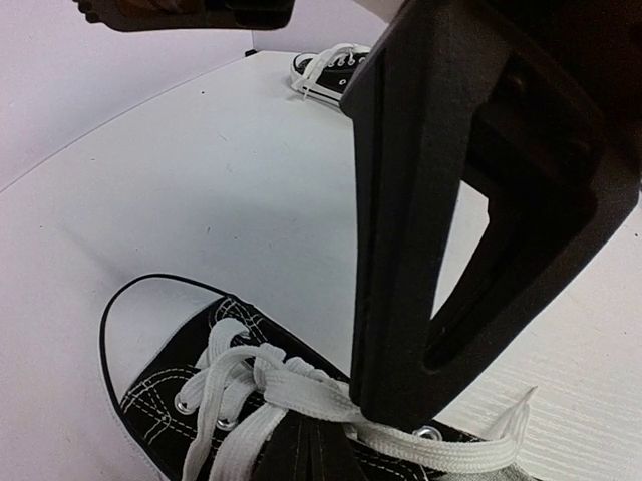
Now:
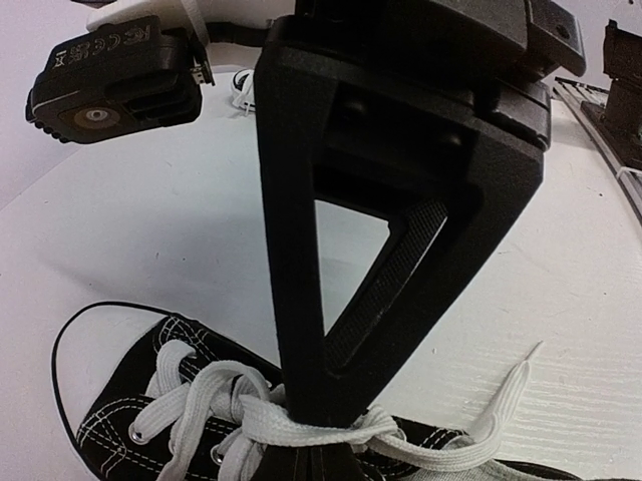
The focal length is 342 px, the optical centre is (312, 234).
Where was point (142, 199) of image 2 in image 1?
[195, 170]
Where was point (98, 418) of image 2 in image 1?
[145, 386]
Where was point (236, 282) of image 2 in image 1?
[286, 267]
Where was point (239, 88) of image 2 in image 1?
[299, 72]
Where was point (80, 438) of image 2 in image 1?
[125, 405]
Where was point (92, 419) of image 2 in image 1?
[139, 387]
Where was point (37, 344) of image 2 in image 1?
[76, 301]
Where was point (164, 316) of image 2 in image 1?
[221, 295]
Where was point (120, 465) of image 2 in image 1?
[164, 433]
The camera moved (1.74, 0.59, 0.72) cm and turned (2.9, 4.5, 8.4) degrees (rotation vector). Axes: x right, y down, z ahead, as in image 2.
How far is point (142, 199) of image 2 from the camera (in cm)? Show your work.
Match in image 1: (195, 170)
Lens distortion: too large to triangulate
Depth by eye ≈ 29.0 cm
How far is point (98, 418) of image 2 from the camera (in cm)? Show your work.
Match in image 1: (145, 386)
Lens distortion: too large to triangulate
Depth by eye ≈ 10.1 cm
